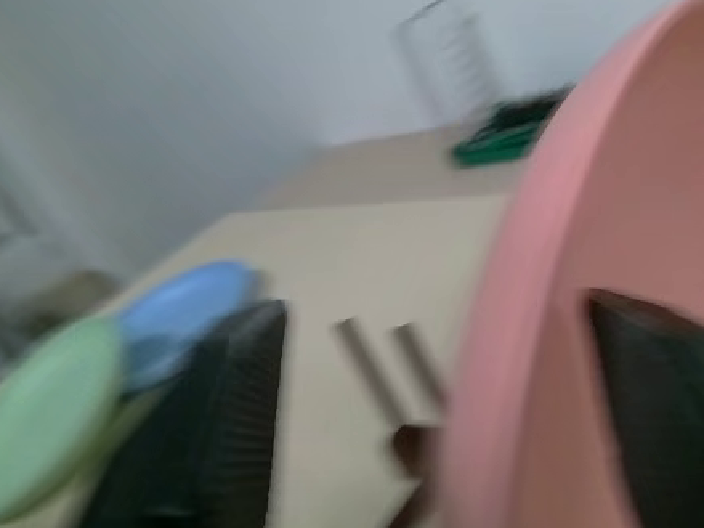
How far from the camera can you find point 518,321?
0.088 meters

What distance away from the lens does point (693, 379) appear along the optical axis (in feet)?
0.231

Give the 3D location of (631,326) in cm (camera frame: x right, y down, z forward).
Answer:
(3.7, 0.8, 8.2)

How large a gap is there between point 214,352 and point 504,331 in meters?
0.040

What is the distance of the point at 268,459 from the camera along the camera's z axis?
85mm

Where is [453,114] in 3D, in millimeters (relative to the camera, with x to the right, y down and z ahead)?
(130, -190, 811)

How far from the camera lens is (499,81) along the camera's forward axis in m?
0.747

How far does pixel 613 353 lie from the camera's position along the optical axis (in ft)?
0.282

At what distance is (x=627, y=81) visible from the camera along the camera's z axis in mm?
96

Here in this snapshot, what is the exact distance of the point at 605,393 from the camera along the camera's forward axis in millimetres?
88

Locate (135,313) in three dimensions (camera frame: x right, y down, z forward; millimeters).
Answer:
(-235, 54, 699)

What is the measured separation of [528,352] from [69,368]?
1.949 ft

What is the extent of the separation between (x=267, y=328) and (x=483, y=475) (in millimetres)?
36

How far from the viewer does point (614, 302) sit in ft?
0.294

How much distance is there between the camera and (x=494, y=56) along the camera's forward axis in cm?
73.4
